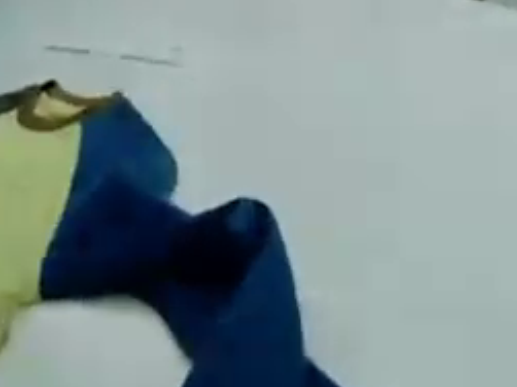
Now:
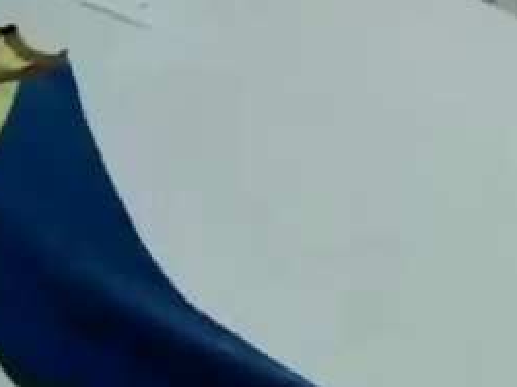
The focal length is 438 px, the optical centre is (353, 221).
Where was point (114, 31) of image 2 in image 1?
[158, 72]
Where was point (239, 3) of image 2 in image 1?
[268, 32]
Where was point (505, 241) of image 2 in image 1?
out of view
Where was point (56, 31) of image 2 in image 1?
[97, 81]
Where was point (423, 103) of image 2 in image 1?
[463, 89]
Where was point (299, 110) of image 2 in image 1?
[359, 109]
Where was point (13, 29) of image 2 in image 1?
[53, 84]
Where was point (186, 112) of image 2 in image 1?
[255, 125]
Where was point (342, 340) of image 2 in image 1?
[462, 286]
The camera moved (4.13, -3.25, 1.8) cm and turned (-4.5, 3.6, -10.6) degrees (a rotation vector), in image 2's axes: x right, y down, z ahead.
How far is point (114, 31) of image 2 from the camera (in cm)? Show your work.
Same point in image 1: (158, 72)
Lens distortion: too large to triangulate
Estimated depth ≈ 32.9 cm
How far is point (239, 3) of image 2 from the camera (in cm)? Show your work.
Same point in image 1: (268, 32)
Lens distortion: too large to triangulate
Estimated depth ≈ 40.8 cm
